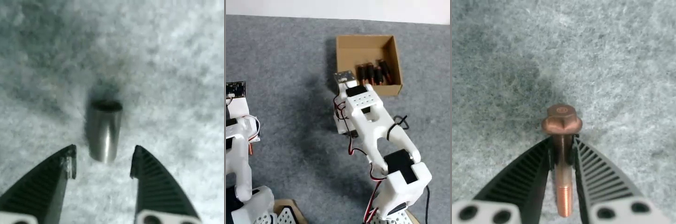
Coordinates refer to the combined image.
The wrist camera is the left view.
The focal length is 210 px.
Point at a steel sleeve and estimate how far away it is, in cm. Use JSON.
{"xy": [104, 126], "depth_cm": 12.1}
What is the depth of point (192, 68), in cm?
11.5
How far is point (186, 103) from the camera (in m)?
0.123
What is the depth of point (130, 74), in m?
0.118
